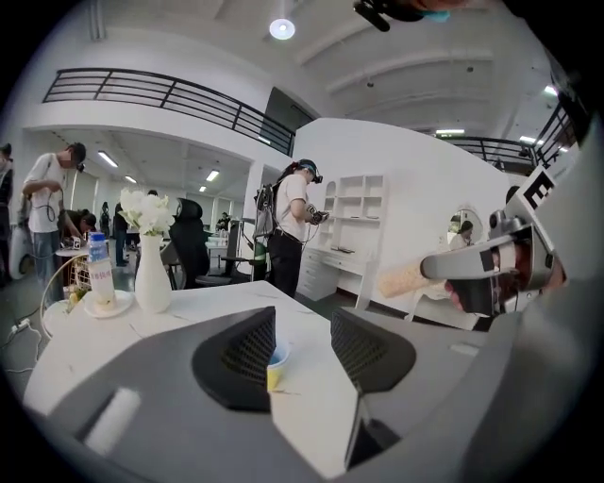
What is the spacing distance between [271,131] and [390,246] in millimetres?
3906

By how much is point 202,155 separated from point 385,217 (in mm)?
4192

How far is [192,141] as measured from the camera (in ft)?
6.252

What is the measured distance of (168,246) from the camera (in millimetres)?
1086

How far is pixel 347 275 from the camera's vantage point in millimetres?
2262

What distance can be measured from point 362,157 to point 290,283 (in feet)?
7.732

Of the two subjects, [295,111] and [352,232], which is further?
[295,111]

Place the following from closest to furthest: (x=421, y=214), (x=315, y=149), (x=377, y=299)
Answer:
(x=421, y=214)
(x=377, y=299)
(x=315, y=149)

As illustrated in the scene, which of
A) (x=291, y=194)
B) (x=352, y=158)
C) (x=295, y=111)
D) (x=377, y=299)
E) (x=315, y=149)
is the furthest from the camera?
(x=295, y=111)

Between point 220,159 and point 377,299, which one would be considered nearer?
point 377,299

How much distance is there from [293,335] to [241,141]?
338.2 cm

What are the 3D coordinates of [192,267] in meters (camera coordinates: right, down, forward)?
(-0.837, 0.220, 0.943)

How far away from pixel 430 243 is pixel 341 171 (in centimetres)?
188.6

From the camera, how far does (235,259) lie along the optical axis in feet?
4.449

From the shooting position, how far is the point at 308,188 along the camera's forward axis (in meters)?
3.001

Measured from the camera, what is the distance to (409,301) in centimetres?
155.3

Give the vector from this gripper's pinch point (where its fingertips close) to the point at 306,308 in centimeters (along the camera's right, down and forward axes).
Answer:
(1.1, 18.2, 34.1)

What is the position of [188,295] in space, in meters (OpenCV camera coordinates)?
(-0.372, 0.188, 0.382)

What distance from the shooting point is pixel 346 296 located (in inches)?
87.60

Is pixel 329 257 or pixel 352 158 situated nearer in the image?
pixel 329 257

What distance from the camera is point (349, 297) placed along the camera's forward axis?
2197 millimetres

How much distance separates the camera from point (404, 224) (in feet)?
5.556

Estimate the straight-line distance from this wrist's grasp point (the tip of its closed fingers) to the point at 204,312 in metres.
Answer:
0.383

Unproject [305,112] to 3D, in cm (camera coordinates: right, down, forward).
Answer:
(19.3, -530.6, 479.1)

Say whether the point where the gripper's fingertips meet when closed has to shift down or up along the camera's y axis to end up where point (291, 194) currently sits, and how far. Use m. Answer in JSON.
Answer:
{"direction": "up", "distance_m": 0.359}

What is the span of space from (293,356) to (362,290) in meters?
1.585

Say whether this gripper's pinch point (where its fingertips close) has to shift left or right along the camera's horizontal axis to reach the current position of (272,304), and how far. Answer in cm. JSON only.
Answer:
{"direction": "left", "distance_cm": 10.4}
